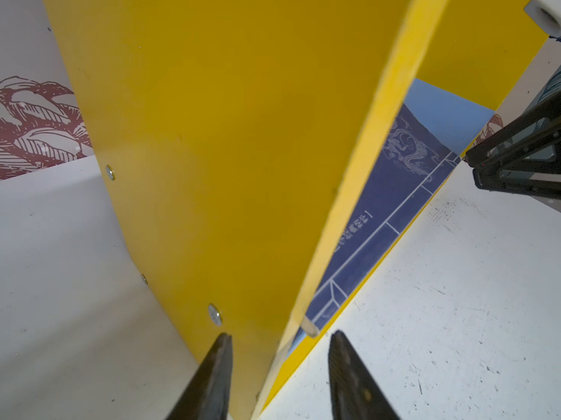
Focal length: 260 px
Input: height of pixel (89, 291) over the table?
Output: 0 mm.
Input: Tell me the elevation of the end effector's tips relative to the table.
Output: 171 mm.
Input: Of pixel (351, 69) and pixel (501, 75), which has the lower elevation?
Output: Pixel (501, 75).
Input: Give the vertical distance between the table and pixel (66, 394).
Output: 0 mm.
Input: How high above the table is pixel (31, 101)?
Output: 80 mm.
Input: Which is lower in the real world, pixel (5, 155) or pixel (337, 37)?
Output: Pixel (5, 155).
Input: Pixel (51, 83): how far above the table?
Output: 97 mm.
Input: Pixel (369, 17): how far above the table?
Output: 266 mm.
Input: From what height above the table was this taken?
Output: 270 mm.
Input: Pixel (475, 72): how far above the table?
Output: 183 mm.
